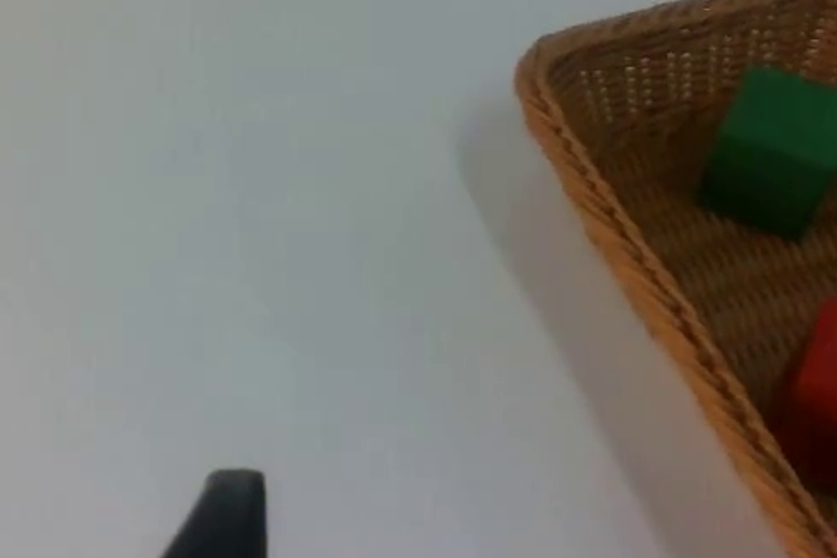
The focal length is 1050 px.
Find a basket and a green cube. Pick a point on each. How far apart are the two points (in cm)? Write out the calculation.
Basket: at (624, 95), depth ≈ 51.5 cm
Green cube: at (770, 170), depth ≈ 45.7 cm
Difference across the image ≈ 6.1 cm
Depth difference = 51.5 − 45.7 = 5.8 cm
Total distance = √(difference across the image² + depth difference²) = √(6.1² + 5.8²) = 8.4 cm
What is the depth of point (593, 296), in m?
0.481
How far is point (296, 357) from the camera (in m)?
0.471
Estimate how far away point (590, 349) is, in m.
0.463
